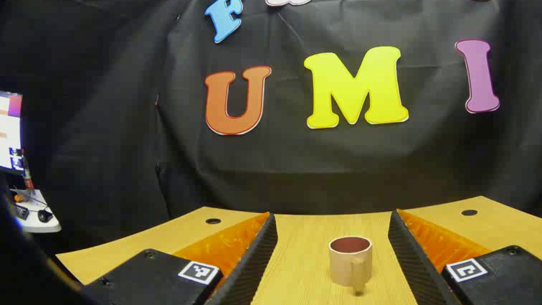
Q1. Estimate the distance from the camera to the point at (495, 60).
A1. Roughly 45.1 cm from the viewpoint.

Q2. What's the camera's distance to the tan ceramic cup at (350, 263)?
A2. Approximately 29.4 cm.

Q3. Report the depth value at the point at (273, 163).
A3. The depth is 74.2 cm.

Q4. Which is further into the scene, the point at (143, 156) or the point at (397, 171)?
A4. The point at (143, 156), by depth.

